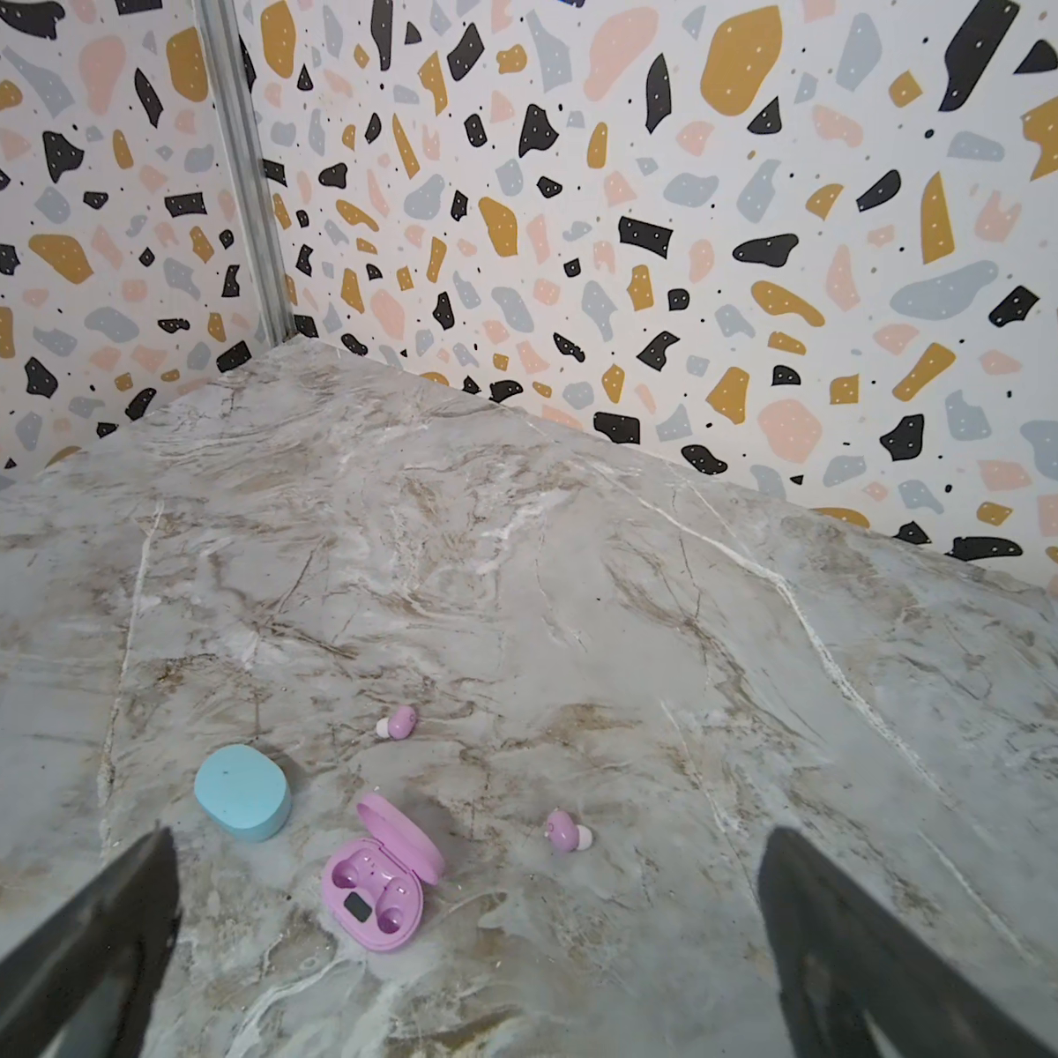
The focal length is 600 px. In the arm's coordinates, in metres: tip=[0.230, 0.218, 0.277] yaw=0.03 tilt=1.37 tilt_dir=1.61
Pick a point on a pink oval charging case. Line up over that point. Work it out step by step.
Pink oval charging case: pixel (375, 872)
Going straight down, the gripper lands: below the image
Gap right in the image ≈ -0.058 m
Gap up in the image ≈ 0.102 m
Image right, in the arm's axes = (cos(yaw), sin(yaw)) = (cos(0.03), sin(0.03)) = (1.000, 0.030)
Image up, in the arm's axes = (-sin(yaw), cos(yaw)) = (-0.030, 1.000)
Move = gap right * image right + gap up * image up = -0.058 * (1.000, 0.030) + 0.102 * (-0.030, 1.000) = (-0.061, 0.100) m
New position = tip + move = (0.230, 0.218) + (-0.061, 0.100) = (0.169, 0.318) m
Distance to move = sqrt((-0.061)^2 + 0.100^2) = 0.117 m
Lined up already (within 0.02 m)? 0.117 >= 0.02, so no
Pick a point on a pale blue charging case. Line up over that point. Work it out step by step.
Pale blue charging case: pixel (240, 780)
Going straight down, the gripper lands: below the image
Gap right in the image ≈ -0.143 m
Gap up in the image ≈ 0.148 m
Image right, in the arm's axes = (cos(yaw), sin(yaw)) = (cos(0.03), sin(0.03)) = (1.000, 0.030)
Image up, in the arm's axes = (-sin(yaw), cos(yaw)) = (-0.030, 1.000)
Move = gap right * image right + gap up * image up = -0.143 * (1.000, 0.030) + 0.148 * (-0.030, 1.000) = (-0.147, 0.144) m
New position = tip + move = (0.230, 0.218) + (-0.147, 0.144) = (0.083, 0.362) m
Distance to move = sqrt((-0.147)^2 + 0.144^2) = 0.206 m
Lined up already (within 0.02 m)? 0.206 >= 0.02, so no
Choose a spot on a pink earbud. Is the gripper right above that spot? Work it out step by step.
Pink earbud: pixel (398, 725)
Going straight down, the gripper lands: below the image
Gap right in the image ≈ -0.053 m
Gap up in the image ≈ 0.192 m
Image right, in the arm's axes = (cos(yaw), sin(yaw)) = (cos(0.03), sin(0.03)) = (1.000, 0.030)
Image up, in the arm's axes = (-sin(yaw), cos(yaw)) = (-0.030, 1.000)
Move = gap right * image right + gap up * image up = -0.053 * (1.000, 0.030) + 0.192 * (-0.030, 1.000) = (-0.059, 0.190) m
New position = tip + move = (0.230, 0.218) + (-0.059, 0.190) = (0.171, 0.408) m
Distance to move = sqrt((-0.059)^2 + 0.190^2) = 0.199 m
Lined up (within 0.02 m)? 0.199 >= 0.02, so no
